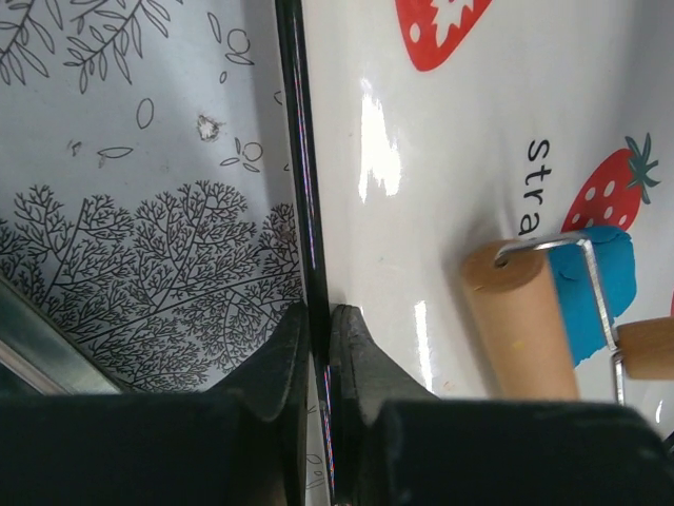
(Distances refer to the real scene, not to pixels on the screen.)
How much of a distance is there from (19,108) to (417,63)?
107 mm

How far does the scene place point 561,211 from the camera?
0.636 ft

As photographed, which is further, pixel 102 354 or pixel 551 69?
pixel 551 69

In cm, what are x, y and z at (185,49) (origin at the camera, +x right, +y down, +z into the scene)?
(-3.8, -5.1, 11.3)

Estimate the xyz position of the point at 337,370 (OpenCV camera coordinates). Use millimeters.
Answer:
(0, 23, 88)

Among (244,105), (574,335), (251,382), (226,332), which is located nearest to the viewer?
(251,382)

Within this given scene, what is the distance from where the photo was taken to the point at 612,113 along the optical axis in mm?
186

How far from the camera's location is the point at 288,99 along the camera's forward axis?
0.127 m

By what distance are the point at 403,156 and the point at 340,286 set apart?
0.159ft

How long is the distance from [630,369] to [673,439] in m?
0.255

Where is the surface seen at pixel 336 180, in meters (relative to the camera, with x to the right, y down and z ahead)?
(0.000, -0.023, 0.142)

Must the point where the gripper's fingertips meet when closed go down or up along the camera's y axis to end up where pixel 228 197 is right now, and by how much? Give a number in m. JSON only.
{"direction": "up", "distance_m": 0.036}

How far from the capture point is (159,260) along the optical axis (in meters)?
0.128

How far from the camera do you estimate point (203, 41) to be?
0.114m

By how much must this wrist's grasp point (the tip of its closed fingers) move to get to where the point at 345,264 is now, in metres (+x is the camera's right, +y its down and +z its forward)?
(0.006, -0.017, 0.005)

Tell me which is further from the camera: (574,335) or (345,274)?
(574,335)

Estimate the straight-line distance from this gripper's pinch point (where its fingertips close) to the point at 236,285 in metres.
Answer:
0.031

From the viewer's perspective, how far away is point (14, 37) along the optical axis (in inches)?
3.82

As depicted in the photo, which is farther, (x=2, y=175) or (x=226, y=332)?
(x=226, y=332)

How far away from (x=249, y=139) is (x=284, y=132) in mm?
11

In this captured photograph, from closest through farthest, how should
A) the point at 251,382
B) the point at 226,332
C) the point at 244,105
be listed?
the point at 251,382 < the point at 244,105 < the point at 226,332

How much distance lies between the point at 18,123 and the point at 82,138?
13 mm

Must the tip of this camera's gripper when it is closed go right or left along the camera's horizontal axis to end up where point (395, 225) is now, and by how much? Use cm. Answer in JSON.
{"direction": "right", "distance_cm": 2.4}

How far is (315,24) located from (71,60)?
62mm

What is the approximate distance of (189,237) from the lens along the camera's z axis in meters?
0.129

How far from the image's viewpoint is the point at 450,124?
0.502 ft

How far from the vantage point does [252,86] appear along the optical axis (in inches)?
4.83
